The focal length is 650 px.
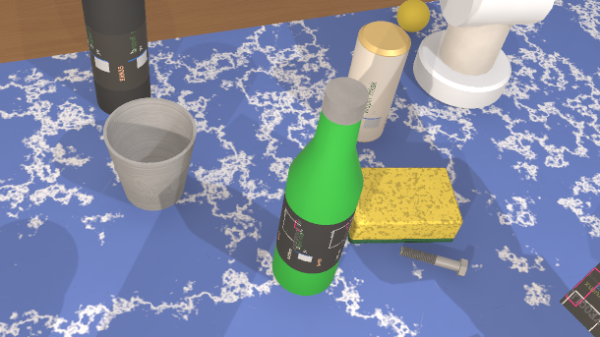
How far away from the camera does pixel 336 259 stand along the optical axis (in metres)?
0.57

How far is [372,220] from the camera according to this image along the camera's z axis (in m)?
0.62

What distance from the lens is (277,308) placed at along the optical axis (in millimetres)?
590

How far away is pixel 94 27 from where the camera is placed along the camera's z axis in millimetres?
621

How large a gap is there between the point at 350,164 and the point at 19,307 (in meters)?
0.32

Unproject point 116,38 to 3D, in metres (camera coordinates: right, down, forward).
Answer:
(-0.179, -0.127, 0.628)

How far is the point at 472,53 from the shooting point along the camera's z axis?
2.461 feet

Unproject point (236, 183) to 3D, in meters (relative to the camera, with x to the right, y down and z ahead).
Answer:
(-0.066, 0.015, 0.674)

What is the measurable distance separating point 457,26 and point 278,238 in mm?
320

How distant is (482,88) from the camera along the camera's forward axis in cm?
76.5

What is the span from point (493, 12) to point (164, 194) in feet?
1.27

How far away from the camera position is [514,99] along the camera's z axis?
81.1 cm

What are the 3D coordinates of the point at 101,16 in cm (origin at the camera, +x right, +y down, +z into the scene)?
(-18.7, -14.4, 60.7)

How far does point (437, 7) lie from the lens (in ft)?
3.00

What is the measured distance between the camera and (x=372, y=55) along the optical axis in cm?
63.5
